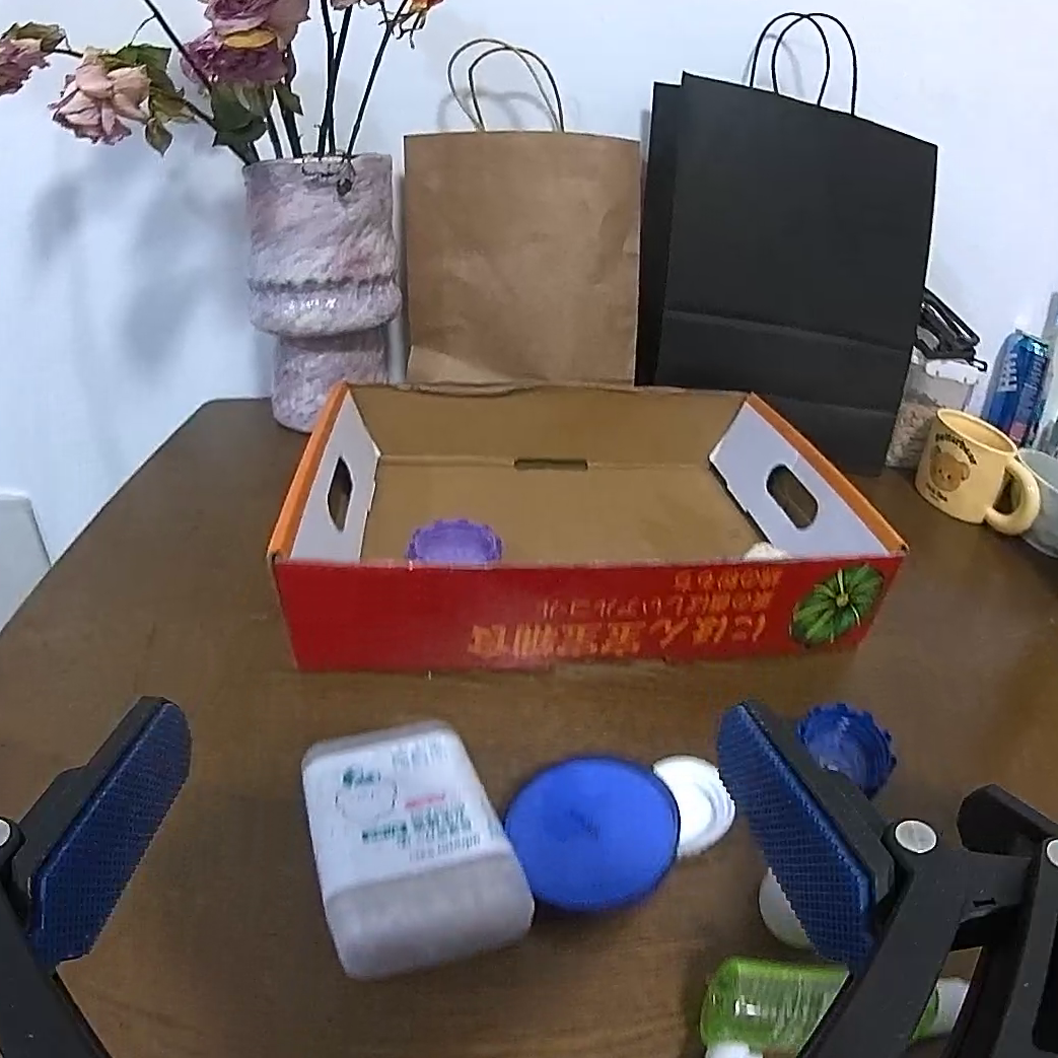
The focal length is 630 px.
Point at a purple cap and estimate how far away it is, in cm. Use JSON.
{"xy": [453, 544], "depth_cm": 35.6}
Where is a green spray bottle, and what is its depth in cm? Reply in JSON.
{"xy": [771, 997], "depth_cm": 13.1}
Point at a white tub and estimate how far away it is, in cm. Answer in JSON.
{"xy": [411, 845], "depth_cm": 17.7}
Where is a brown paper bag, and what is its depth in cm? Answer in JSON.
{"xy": [522, 255], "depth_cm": 48.4}
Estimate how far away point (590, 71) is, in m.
0.441
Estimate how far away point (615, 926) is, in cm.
18.7
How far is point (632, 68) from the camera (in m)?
0.434
